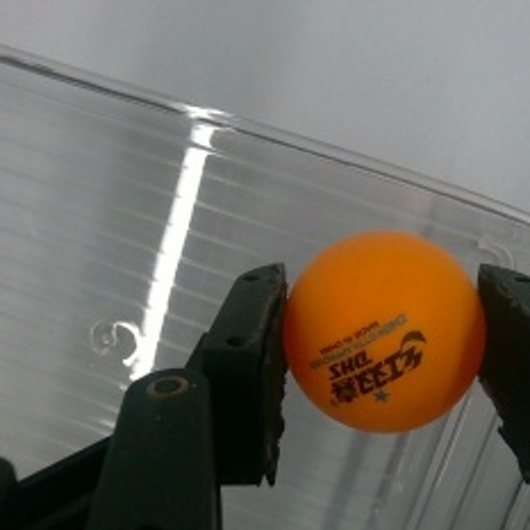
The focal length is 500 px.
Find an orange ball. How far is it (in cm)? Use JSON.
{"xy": [383, 328], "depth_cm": 7.5}
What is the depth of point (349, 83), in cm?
16.8
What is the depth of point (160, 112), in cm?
17.4
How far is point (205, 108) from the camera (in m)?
0.173
